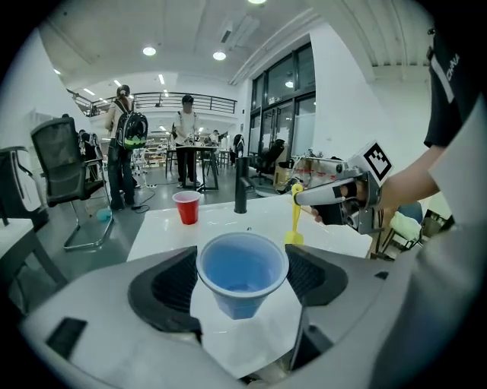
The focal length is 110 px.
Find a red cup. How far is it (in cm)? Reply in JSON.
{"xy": [186, 213], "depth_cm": 28.3}
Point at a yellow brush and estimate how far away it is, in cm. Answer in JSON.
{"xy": [293, 238], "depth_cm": 19.1}
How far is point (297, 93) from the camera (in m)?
2.563
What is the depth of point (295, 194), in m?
0.197
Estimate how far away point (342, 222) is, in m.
0.189
